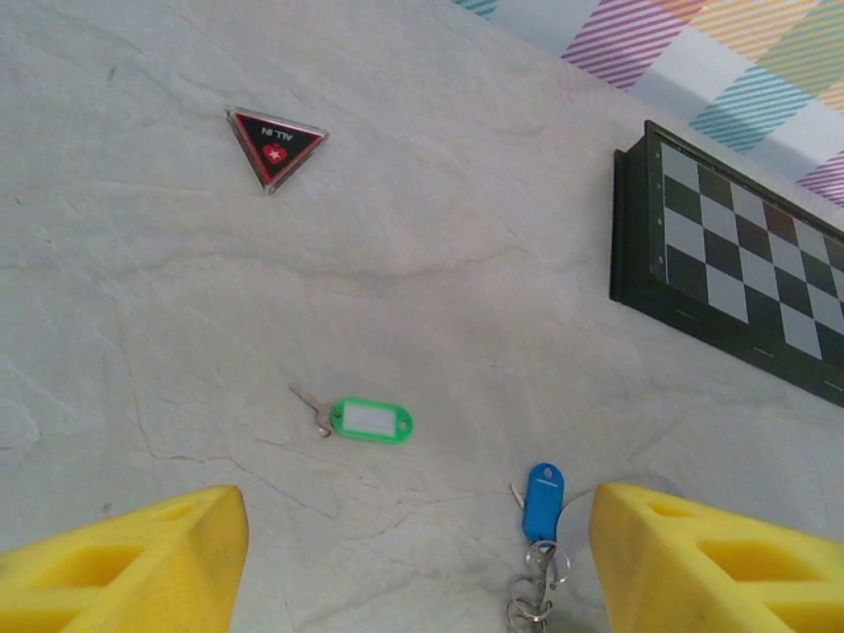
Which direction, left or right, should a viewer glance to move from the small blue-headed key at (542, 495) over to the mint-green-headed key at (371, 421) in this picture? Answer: Left.
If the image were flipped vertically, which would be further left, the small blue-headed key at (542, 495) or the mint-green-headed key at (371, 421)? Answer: The mint-green-headed key.
